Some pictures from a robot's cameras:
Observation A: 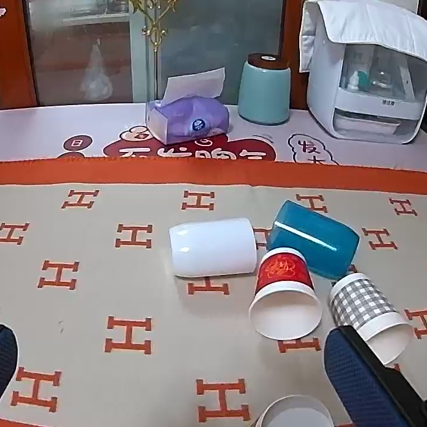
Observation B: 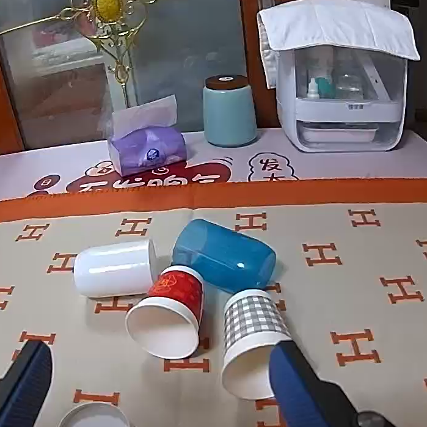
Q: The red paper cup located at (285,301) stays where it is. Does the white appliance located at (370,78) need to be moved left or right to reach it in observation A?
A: Left
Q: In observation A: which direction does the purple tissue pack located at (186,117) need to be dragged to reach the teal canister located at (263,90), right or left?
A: Right
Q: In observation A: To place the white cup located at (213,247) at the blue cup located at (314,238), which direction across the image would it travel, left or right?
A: Right
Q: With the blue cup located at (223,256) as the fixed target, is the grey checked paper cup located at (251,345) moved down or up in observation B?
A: Up
